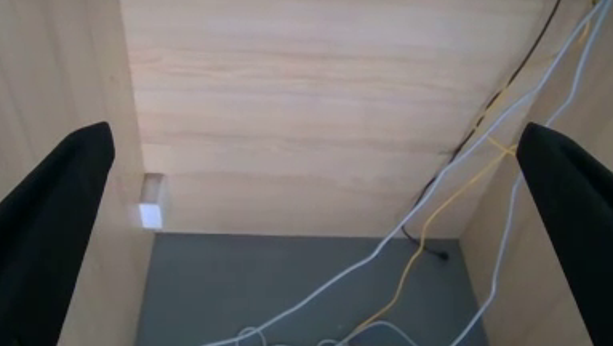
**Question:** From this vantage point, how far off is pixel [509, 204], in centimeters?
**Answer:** 115.4cm.

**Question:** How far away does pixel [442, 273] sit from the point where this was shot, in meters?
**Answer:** 1.327m.

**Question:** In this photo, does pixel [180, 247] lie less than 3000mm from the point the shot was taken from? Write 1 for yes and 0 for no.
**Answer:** 1

